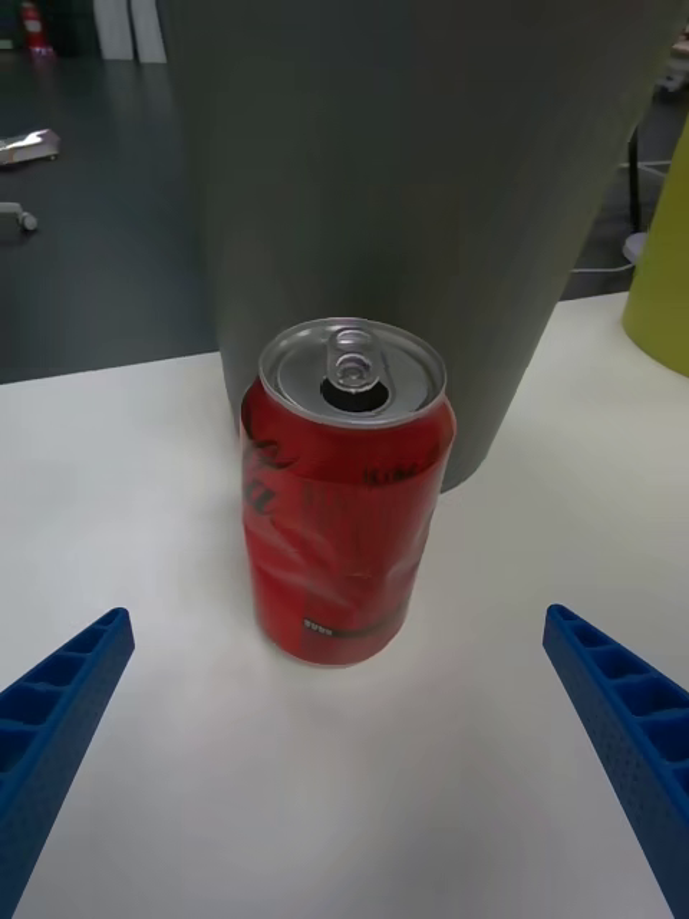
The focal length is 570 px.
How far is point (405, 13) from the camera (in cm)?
14.3
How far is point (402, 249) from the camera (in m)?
0.193
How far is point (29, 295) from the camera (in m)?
1.722
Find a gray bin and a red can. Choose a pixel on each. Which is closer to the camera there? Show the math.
Gray bin: pixel (404, 174), depth ≈ 17.4 cm
Red can: pixel (346, 496), depth ≈ 15.4 cm
Comparison: 15.4 < 17.4
Closer to the camera: red can
